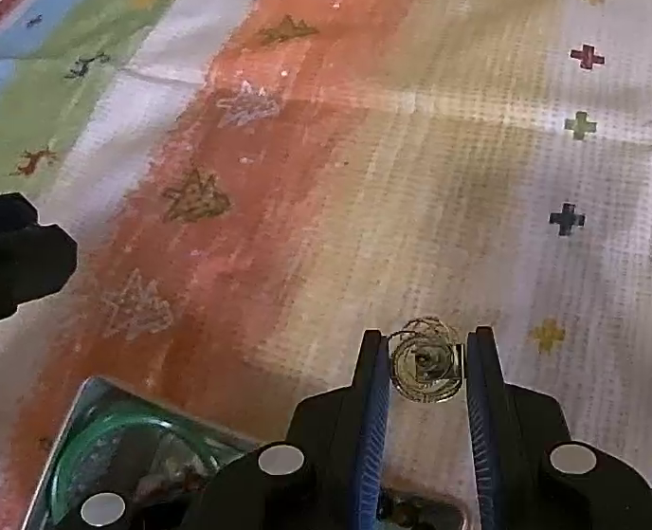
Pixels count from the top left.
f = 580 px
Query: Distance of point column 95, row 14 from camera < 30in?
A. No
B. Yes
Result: B
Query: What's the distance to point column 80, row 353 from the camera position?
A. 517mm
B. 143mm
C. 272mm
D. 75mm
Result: C
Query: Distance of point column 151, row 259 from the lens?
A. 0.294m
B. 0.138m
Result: A
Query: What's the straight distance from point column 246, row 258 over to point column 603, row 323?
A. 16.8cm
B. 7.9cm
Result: A
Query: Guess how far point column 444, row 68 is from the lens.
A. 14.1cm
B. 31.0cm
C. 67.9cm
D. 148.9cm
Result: B
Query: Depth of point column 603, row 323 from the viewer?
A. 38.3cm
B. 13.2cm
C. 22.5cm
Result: C
